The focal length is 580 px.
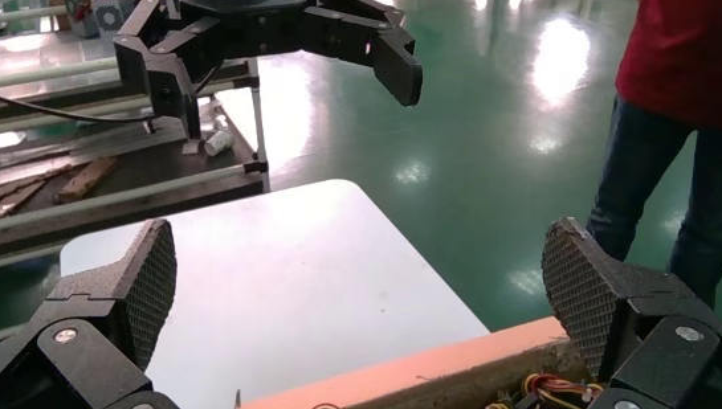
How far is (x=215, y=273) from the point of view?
759 mm

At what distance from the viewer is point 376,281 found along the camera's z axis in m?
0.755

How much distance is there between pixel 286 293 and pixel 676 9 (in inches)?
37.64

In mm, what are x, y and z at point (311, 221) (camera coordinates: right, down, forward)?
(-75, 26, 859)

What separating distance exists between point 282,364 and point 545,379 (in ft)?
1.016

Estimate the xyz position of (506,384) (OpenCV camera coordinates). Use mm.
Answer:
(109, 137, 446)

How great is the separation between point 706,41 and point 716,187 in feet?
1.199

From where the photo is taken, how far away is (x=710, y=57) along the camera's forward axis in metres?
1.156

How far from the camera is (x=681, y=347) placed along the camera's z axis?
3.80 inches

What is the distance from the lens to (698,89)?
1.201m

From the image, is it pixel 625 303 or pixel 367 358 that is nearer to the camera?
pixel 625 303

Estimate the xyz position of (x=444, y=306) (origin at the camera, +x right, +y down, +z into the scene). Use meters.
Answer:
(0.101, 0.126, 0.721)

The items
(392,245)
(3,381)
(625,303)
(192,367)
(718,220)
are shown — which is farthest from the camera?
(718,220)

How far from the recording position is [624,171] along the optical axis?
1.454 meters

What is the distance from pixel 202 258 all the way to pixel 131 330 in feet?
2.283

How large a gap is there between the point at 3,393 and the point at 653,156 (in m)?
1.500

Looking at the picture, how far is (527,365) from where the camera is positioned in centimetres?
45.2

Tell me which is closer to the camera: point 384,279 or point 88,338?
point 88,338

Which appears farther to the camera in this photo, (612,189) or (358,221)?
(612,189)

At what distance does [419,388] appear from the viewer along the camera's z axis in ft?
1.380

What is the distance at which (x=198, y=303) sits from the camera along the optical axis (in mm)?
711

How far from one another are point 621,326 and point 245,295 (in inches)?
25.50

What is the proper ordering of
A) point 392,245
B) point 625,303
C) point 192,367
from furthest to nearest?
point 392,245, point 192,367, point 625,303
